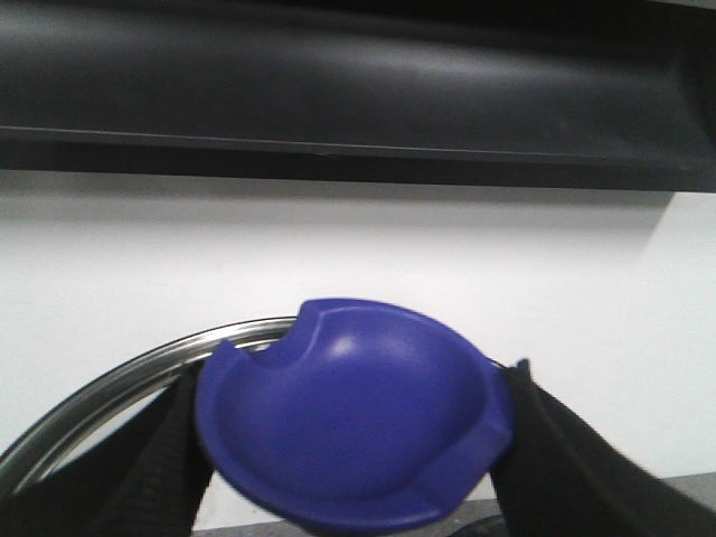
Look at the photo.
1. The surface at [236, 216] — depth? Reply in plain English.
The surface at [236, 216] sits about 38.5 cm away.
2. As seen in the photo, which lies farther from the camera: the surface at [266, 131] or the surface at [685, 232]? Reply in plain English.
I'd go with the surface at [685, 232].
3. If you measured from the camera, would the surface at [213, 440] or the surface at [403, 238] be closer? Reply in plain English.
It looks like the surface at [213, 440] is nearer.
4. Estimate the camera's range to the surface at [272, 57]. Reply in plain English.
The depth is 31.4 cm.
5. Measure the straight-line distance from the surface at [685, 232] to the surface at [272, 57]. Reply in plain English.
I get 37.5 cm.
